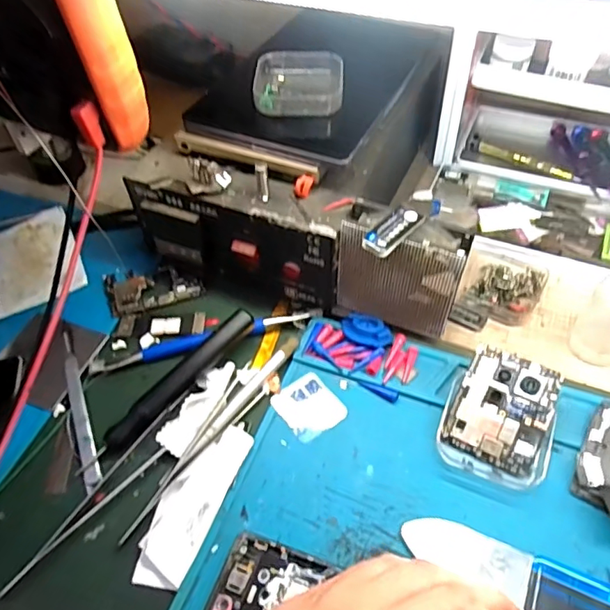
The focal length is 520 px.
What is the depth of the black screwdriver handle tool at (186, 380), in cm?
34.6
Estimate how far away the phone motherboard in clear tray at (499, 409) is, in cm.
31.6
